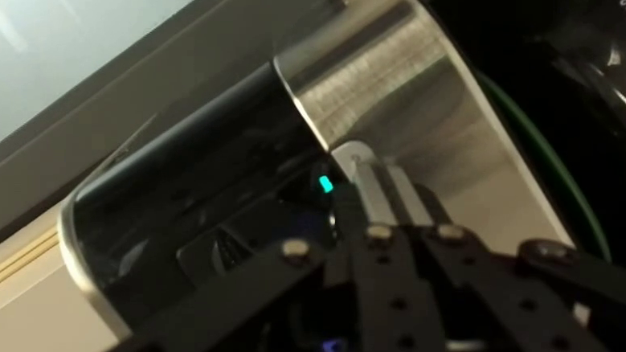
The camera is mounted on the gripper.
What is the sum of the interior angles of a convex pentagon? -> The interior angles of a convex pentagon sum to 540 degrees.
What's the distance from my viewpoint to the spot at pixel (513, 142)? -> Approx. 7.1 inches
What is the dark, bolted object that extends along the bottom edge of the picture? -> Part of a robotic gripper
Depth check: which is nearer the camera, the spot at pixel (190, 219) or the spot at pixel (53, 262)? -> The spot at pixel (190, 219)
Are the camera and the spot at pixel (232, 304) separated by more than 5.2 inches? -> No
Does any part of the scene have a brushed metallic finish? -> Yes, a silver-coloured surface in the scene has a brushed metallic finish.
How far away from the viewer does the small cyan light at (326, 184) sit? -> Approx. 7.1 inches
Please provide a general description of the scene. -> The photograph offers a tilted, close-up view of an object with glossy black and silver-coloured metallic surfaces, on which a small light is glowing. Dark mechanical parts with visible bolts occupy the lower foreground. A pale area appears in the upper left, while the right side of the background is largely dark.
